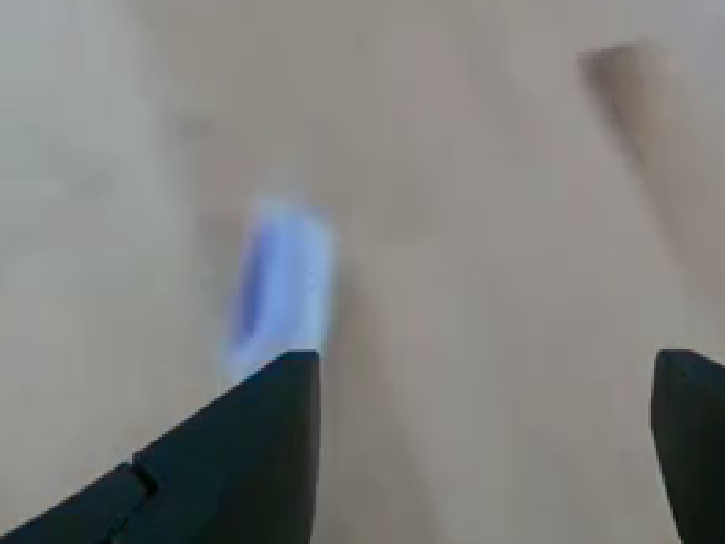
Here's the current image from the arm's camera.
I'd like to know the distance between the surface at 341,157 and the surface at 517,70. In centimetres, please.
4.6
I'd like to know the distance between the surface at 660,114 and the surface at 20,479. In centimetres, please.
14.8
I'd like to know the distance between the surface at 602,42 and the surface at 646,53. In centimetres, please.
1.1
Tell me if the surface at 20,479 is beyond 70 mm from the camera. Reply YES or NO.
YES
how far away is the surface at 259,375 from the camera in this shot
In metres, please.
0.099
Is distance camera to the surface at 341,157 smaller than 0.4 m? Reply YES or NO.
YES
